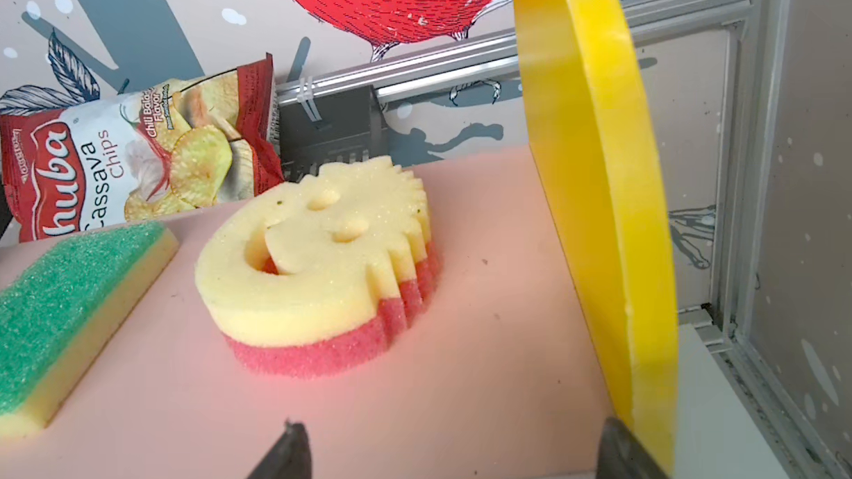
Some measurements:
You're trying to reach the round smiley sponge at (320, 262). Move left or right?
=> Left.
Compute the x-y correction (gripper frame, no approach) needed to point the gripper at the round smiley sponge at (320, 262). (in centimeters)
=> 5.1 cm to the left and 2.5 cm down.
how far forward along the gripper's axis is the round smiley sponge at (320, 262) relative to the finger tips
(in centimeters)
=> 9.0 cm.
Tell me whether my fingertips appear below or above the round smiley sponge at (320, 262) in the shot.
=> Below.
